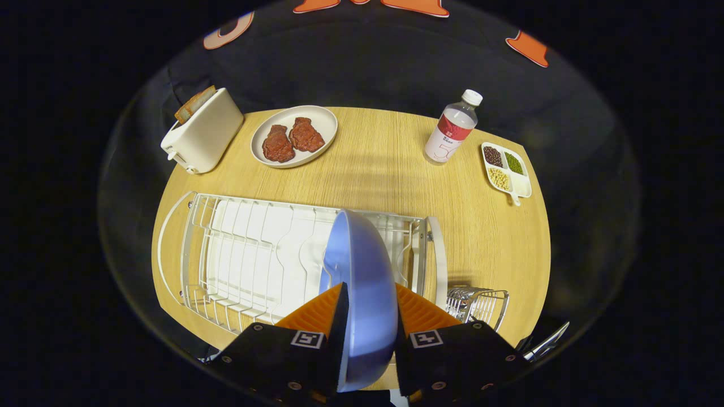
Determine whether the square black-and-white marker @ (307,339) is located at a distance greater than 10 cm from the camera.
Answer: No
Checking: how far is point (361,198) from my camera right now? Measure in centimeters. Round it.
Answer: ~31 cm
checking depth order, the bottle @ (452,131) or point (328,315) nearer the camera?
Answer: Point (328,315)
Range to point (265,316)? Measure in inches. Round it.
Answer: ~9 in
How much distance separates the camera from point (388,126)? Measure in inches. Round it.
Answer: ~15 in
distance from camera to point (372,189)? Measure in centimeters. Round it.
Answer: ~32 cm
